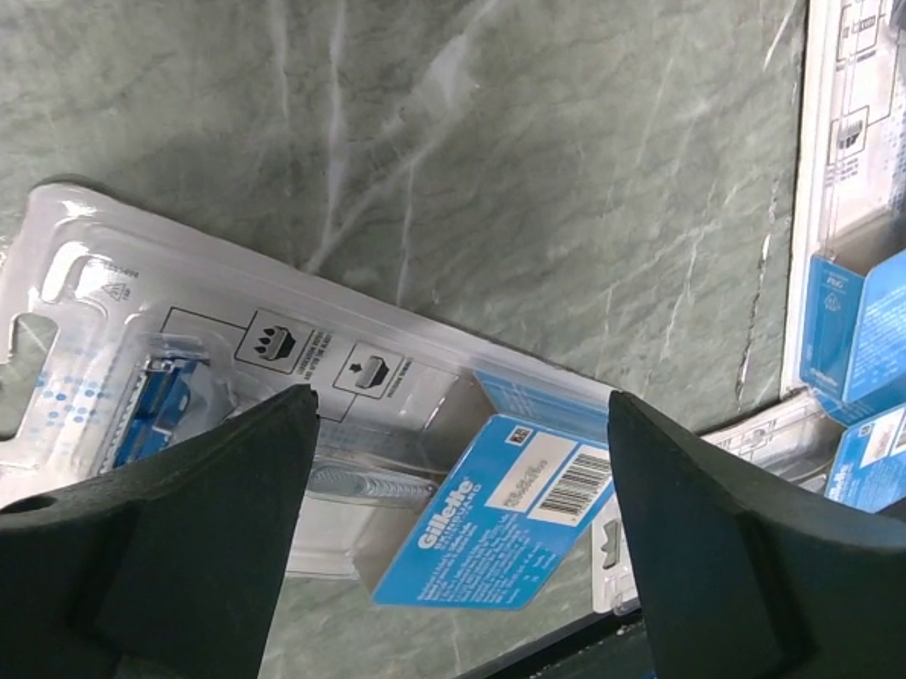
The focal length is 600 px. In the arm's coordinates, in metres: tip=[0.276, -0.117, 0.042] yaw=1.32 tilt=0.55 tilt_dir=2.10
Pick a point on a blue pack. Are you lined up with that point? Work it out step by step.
Blue pack: at (877, 326)
Spot straight below the gripper: (422, 341)
Error right in the image: about 0.178 m
Error up in the image: about -0.022 m, after correcting for the viewing angle (in raw pixels, the point is above the landing spot)
Image right, in the arm's axes = (cos(yaw), sin(yaw)) = (cos(1.32), sin(1.32)) = (0.248, 0.969)
Image up, in the arm's axes = (-sin(yaw), cos(yaw)) = (-0.969, 0.248)
Move = error right * image right + error up * image up = 0.178 * (0.248, 0.969) + (-0.022) * (-0.969, 0.248) = (0.065, 0.167) m
Target = tip + move = (0.276, -0.117) + (0.065, 0.167) = (0.341, 0.050) m
Distance to move = sqrt(0.065^2 + 0.167^2) = 0.179 m
Lined up (within 0.02 m)? 0.179 >= 0.02, so no
